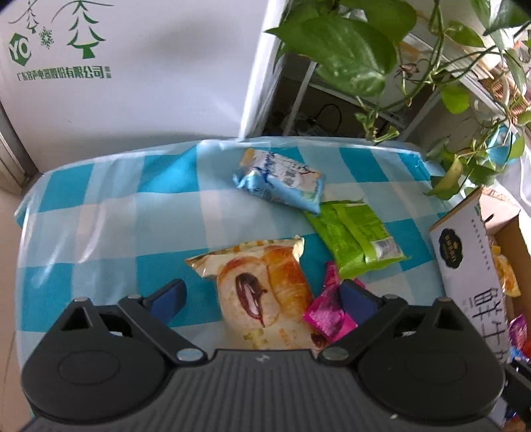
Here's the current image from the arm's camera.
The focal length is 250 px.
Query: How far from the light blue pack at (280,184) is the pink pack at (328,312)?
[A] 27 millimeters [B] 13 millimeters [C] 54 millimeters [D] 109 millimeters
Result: [D] 109 millimeters
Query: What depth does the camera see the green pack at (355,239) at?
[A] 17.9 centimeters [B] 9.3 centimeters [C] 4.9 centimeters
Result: [A] 17.9 centimeters
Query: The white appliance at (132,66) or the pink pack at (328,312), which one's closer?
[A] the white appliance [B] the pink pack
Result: [B] the pink pack
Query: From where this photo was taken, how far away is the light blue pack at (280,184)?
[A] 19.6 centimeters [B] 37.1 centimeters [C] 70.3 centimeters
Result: [A] 19.6 centimeters
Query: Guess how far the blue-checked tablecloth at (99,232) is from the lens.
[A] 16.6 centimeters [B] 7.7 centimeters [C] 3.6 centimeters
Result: [A] 16.6 centimeters
